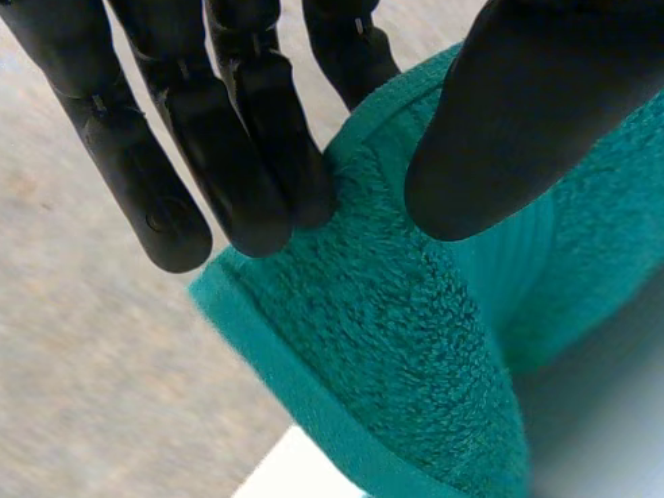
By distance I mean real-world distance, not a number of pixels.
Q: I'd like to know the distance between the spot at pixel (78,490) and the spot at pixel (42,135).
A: About 389 mm.
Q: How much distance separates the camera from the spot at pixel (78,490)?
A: About 565 mm.
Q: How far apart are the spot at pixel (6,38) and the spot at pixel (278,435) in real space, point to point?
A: About 535 mm.
